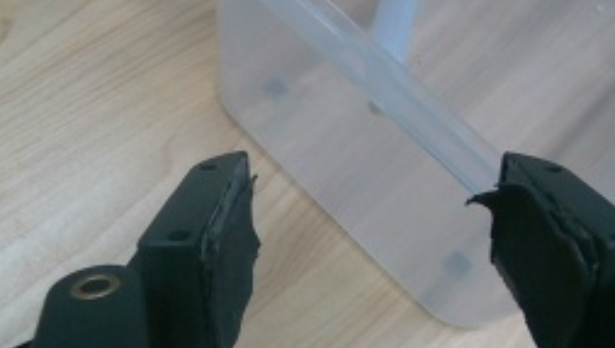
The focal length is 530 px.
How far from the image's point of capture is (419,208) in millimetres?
182

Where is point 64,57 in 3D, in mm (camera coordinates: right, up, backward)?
(-111, 53, -252)

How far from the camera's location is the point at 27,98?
0.787 ft

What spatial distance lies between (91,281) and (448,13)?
27.7cm

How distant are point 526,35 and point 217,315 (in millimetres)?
288

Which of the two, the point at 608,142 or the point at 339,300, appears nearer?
the point at 339,300

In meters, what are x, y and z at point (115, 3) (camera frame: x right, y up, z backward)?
(-0.094, 0.084, -0.271)

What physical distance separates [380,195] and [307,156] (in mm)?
39

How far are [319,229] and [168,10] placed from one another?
0.136m

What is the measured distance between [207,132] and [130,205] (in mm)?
48

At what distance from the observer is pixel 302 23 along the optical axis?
0.515ft

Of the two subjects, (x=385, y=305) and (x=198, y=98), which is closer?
(x=385, y=305)

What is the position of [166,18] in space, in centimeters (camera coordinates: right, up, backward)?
(-7.0, 7.7, -27.1)

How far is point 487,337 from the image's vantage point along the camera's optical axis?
0.728 ft

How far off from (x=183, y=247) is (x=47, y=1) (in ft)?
0.768

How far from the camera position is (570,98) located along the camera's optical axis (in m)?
0.292

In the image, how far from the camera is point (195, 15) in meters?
0.275

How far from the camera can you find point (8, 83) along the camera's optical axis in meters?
0.242

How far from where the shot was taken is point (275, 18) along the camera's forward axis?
18.0cm

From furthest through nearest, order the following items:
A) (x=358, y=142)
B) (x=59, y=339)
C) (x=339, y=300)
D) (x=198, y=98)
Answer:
(x=198, y=98)
(x=339, y=300)
(x=358, y=142)
(x=59, y=339)

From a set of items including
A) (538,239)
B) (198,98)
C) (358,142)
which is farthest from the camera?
(198,98)

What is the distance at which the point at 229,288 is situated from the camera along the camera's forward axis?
0.088m
